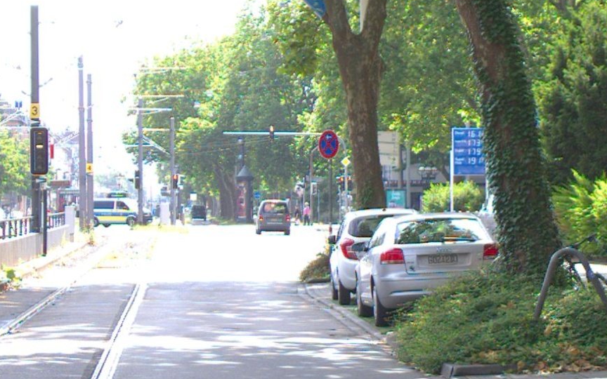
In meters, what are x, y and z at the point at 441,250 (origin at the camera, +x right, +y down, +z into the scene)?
(1.74, 0.76, 30.45)

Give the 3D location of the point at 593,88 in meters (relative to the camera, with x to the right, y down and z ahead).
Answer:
(7.05, -2.45, 59.08)

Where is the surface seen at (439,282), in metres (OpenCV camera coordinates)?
(1.72, 1.16, 30.49)

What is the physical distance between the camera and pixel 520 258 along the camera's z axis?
30.7 meters

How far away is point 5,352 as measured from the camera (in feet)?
83.2

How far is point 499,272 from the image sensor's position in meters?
27.1

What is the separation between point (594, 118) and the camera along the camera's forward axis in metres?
60.4

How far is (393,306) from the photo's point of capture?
31.2m

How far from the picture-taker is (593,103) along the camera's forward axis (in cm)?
6014

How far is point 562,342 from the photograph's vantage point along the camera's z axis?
2190 cm

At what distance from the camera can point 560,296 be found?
2558 cm

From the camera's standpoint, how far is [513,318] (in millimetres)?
23408
